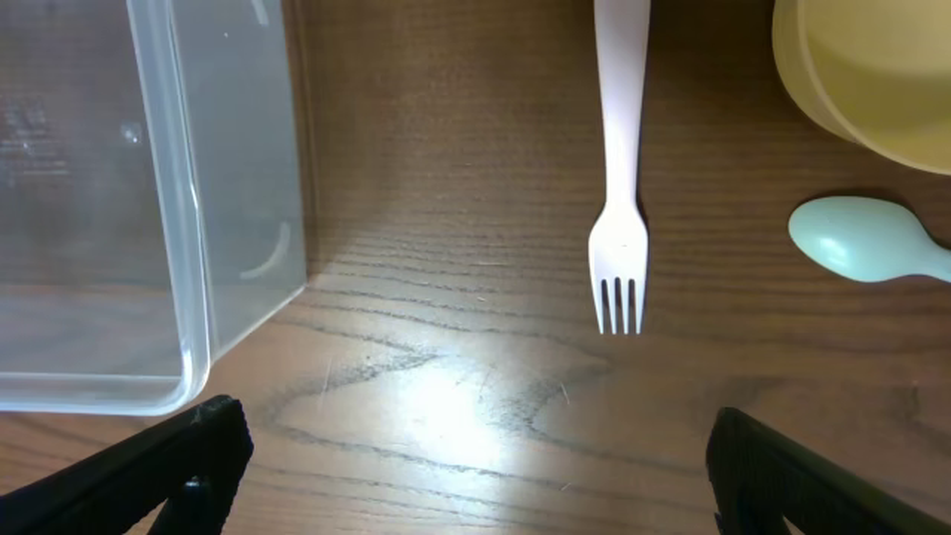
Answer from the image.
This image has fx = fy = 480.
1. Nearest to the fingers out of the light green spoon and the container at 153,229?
light green spoon
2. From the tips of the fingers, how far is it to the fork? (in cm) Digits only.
17.1
